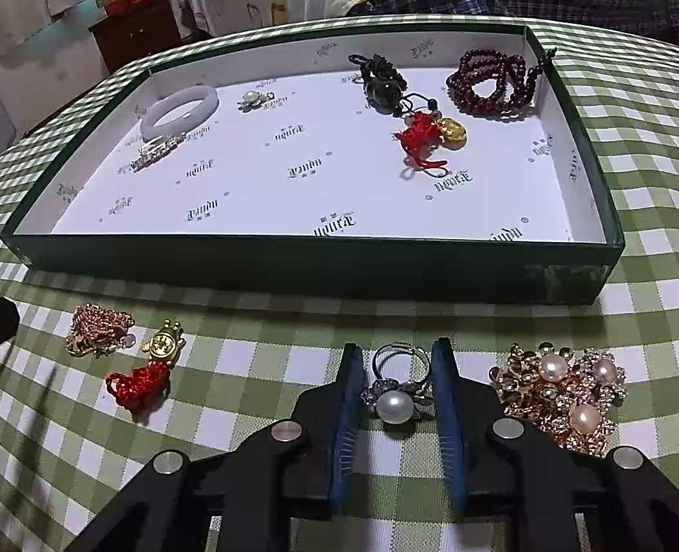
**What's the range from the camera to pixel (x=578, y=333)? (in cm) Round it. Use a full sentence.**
The camera sees pixel (x=578, y=333) at a depth of 12 cm.

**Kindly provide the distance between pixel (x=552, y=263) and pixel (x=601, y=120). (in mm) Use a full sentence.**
Taking depth into account, pixel (x=552, y=263) and pixel (x=601, y=120) are 159 mm apart.

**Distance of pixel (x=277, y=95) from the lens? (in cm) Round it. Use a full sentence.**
From the viewpoint of this photo, pixel (x=277, y=95) is 27 cm away.

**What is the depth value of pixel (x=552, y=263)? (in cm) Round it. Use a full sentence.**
Seen from the camera, pixel (x=552, y=263) lies at a depth of 11 cm.

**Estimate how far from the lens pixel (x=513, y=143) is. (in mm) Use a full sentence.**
In this image, the depth of pixel (x=513, y=143) is roughly 189 mm.

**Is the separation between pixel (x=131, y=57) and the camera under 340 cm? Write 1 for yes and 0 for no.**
1

